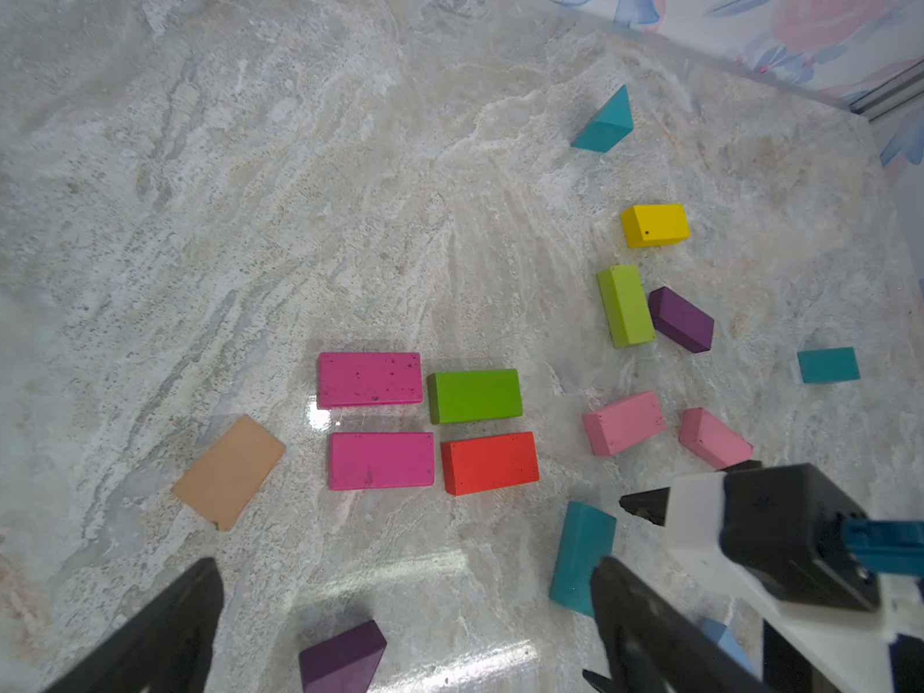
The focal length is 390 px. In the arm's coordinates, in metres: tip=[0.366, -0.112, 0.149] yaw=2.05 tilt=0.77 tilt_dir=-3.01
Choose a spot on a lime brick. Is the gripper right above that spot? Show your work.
Lime brick: pixel (625, 305)
Spot straight below the gripper: (336, 508)
Error right in the picture ≈ 0.217 m
Error up in the picture ≈ 0.132 m
Picture right, in the arm's axes = (cos(yaw), sin(yaw)) = (cos(2.05), sin(2.05)) = (-0.461, 0.887)
Picture up, in the arm's axes = (-sin(yaw), cos(yaw)) = (-0.887, -0.461)
Move = error right × picture right + error up × picture up = 0.217 × (-0.461, 0.887) + 0.132 × (-0.887, -0.461) = (-0.217, 0.132) m
New position = tip + move = (0.366, -0.112) + (-0.217, 0.132) = (0.149, 0.020) m
Length of the move = √((-0.217)² + 0.132²) = 0.254 m
Lined up (within 0.02 m)? 0.254 ≥ 0.02, so no
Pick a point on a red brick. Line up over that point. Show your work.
Red brick: pixel (489, 463)
Spot straight below the gripper: (336, 508)
Error right in the picture ≈ 0.092 m
Error up in the picture ≈ 0.022 m
Picture right, in the arm's axes = (cos(yaw), sin(yaw)) = (cos(2.05), sin(2.05)) = (-0.461, 0.887)
Picture up, in the arm's axes = (-sin(yaw), cos(yaw)) = (-0.887, -0.461)
Move = error right × picture right + error up × picture up = 0.092 × (-0.461, 0.887) + 0.022 × (-0.887, -0.461) = (-0.062, 0.071) m
New position = tip + move = (0.366, -0.112) + (-0.062, 0.071) = (0.304, -0.041) m
Length of the move = √((-0.062)² + 0.071²) = 0.094 m
Already lined up (within 0.02 m)? 0.094 ≥ 0.02, so no
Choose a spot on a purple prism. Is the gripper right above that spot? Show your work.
Purple prism: pixel (342, 656)
Spot straight below the gripper: (336, 508)
Error right in the picture ≈ 0.003 m
Error up in the picture ≈ -0.061 m
Picture right, in the arm's axes = (cos(yaw), sin(yaw)) = (cos(2.05), sin(2.05)) = (-0.461, 0.887)
Picture up, in the arm's axes = (-sin(yaw), cos(yaw)) = (-0.887, -0.461)
Move = error right × picture right + error up × picture up = 0.003 × (-0.461, 0.887) + (-0.061) × (-0.887, -0.461) = (0.053, 0.031) m
New position = tip + move = (0.366, -0.112) + (0.053, 0.031) = (0.419, -0.081) m
Length of the move = √(0.053² + 0.031²) = 0.061 m
Lined up (within 0.02 m)? 0.061 ≥ 0.02, so no
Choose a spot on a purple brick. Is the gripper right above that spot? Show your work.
Purple brick: pixel (682, 319)
Spot straight below the gripper: (336, 508)
Error right in the picture ≈ 0.278 m
Error up in the picture ≈ 0.128 m
Picture right, in the arm's axes = (cos(yaw), sin(yaw)) = (cos(2.05), sin(2.05)) = (-0.461, 0.887)
Picture up, in the arm's axes = (-sin(yaw), cos(yaw)) = (-0.887, -0.461)
Move = error right × picture right + error up × picture up = 0.278 × (-0.461, 0.887) + 0.128 × (-0.887, -0.461) = (-0.242, 0.188) m
New position = tip + move = (0.366, -0.112) + (-0.242, 0.188) = (0.124, 0.076) m
Length of the move = √((-0.242)² + 0.188²) = 0.306 m
Lined up (within 0.02 m)? 0.306 ≥ 0.02, so no
